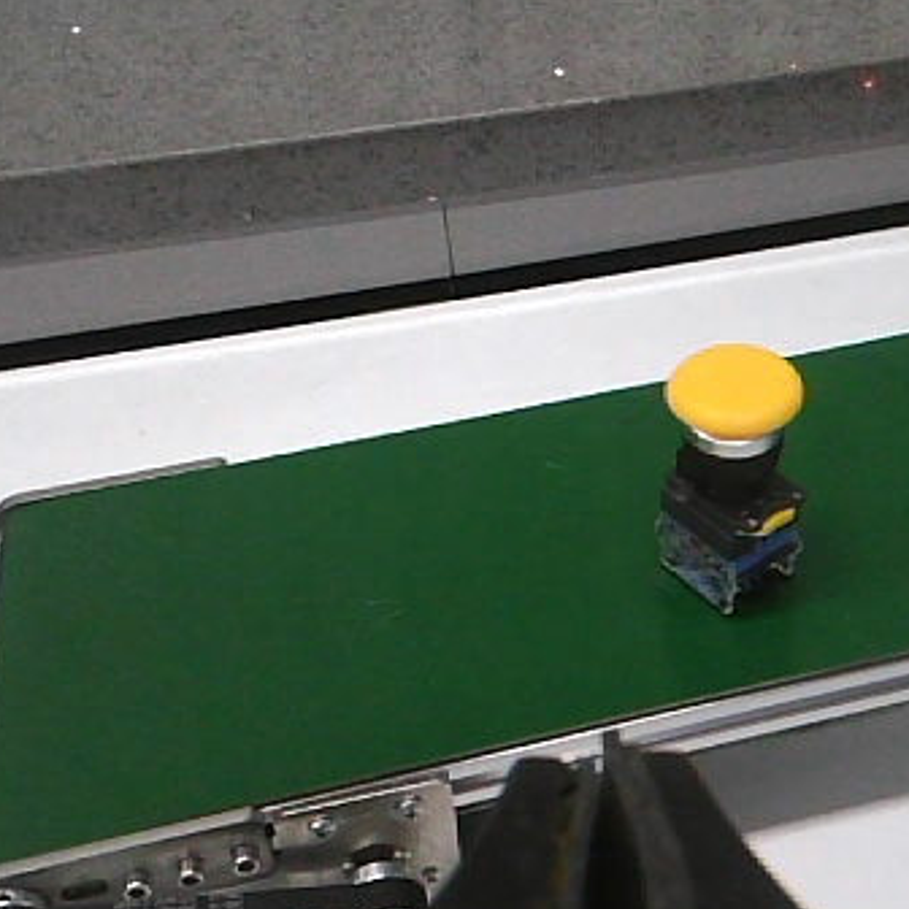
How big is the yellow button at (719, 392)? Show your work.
Actual size: about 3.7 cm
Edges: (666, 392), (802, 392)
Apparent size = 802 - 666 = 136 px
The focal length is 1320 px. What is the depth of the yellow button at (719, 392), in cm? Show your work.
Distance = focal length * actual size / apparent size = 1320 * 3.7 / 136 = 35.9 cm
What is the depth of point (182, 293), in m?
0.63
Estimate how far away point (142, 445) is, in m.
0.58
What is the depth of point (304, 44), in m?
0.65
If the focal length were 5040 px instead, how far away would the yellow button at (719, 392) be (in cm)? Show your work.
Distance = focal length * actual size / apparent size = 5040 * 3.7 / 136 = 137.1 cm
